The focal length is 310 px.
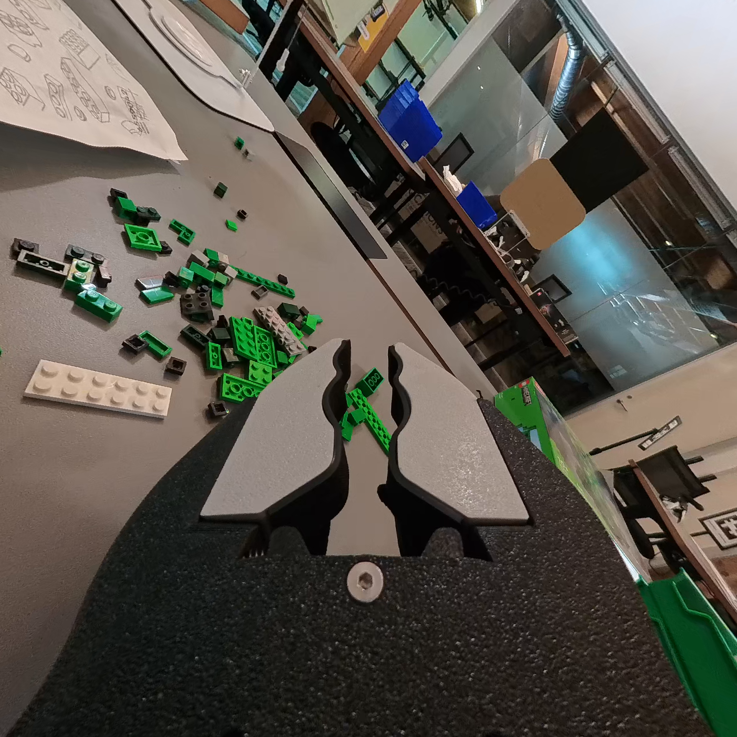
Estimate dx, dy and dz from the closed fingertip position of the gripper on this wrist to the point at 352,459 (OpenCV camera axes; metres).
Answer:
(-0.012, 0.078, 0.087)

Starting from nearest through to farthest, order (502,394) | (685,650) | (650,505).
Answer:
(685,650), (502,394), (650,505)

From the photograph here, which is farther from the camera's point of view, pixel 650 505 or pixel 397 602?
pixel 650 505

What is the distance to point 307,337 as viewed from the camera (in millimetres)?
271

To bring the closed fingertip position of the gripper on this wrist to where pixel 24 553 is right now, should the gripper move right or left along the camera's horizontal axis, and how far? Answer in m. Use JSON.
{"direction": "left", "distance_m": 0.112}

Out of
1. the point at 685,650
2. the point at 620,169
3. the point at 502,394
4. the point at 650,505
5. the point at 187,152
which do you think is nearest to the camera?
the point at 685,650

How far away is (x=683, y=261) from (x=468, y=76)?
9.357ft

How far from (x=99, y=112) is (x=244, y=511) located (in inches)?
11.00

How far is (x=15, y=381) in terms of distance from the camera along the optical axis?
0.395 feet

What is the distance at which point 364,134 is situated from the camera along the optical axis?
1.683 meters

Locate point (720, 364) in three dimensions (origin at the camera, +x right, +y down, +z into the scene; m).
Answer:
(3.414, -0.039, 3.001)

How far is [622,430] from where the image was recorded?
136.54 inches

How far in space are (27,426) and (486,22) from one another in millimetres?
4599

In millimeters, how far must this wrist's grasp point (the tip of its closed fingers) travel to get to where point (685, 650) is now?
275

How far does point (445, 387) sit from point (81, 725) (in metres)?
0.093

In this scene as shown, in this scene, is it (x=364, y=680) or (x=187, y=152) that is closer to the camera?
(x=364, y=680)

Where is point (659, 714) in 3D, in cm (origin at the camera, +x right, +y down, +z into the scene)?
(3.8, 4.5, 4.0)

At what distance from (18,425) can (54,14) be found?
256mm

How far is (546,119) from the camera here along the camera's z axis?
3118 millimetres

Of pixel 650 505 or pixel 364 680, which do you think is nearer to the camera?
pixel 364 680

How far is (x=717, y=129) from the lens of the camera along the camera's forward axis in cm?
252.7

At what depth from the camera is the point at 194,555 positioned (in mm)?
56

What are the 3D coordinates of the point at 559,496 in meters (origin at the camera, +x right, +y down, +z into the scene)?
(0.041, 0.028, 0.067)

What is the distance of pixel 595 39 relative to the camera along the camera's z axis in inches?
108.48

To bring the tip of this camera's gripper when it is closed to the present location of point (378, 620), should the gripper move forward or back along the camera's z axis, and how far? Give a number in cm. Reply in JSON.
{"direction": "back", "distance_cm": 9.8}

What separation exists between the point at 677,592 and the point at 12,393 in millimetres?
391

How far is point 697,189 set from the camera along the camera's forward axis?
2.765 m
